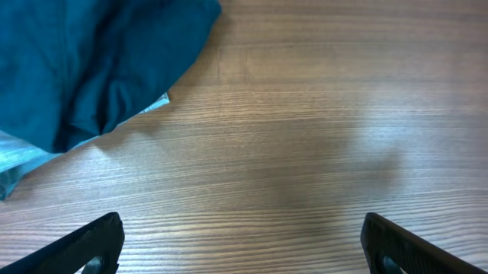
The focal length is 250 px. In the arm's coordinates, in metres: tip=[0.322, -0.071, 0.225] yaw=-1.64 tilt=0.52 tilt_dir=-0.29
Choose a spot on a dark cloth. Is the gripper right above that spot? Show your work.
Dark cloth: pixel (97, 54)
Spot straight below the gripper: (220, 171)
Offset right in the picture ≈ -0.117 m
Offset up in the picture ≈ 0.115 m
Picture right, in the arm's axes = (cos(yaw), sin(yaw)) = (cos(-1.64), sin(-1.64)) = (-0.069, -0.998)
Picture up, in the arm's axes = (-sin(yaw), cos(yaw)) = (0.998, -0.069)
Move = offset right · picture right + offset up · picture up = -0.117 · (-0.069, -0.998) + 0.115 · (0.998, -0.069) = (0.123, 0.109) m
Target = tip + move = (0.322, -0.071) + (0.123, 0.109) = (0.445, 0.038) m
Distance to move = √(0.123² + 0.109²) = 0.164 m
Lined up (within 0.02 m)? 0.164 ≥ 0.02, so no
